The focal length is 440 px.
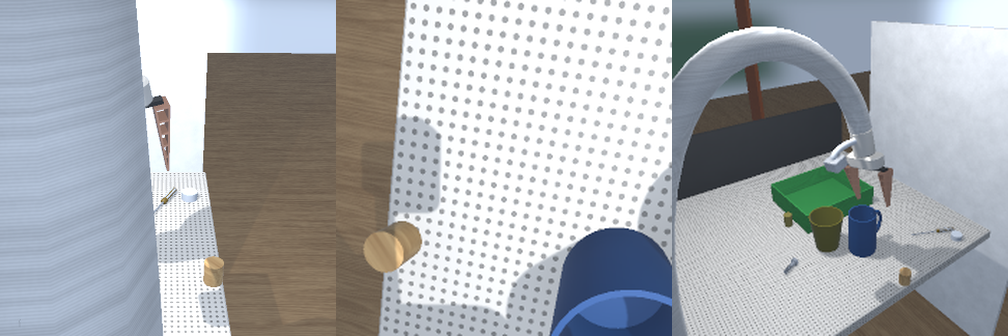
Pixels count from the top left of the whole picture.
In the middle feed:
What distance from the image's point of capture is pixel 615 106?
282 mm

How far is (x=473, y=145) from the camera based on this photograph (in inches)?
11.87

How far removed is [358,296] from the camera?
1125 millimetres

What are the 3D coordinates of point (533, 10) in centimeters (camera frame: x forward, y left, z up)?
(28.6, -1.8, 9.3)

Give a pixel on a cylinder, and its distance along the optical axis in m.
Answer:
(392, 246), 0.284 m

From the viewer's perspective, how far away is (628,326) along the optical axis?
28.9 cm

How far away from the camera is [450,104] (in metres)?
0.302

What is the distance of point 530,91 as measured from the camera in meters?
0.291

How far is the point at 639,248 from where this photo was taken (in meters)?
0.240

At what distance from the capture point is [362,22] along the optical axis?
1.047 m
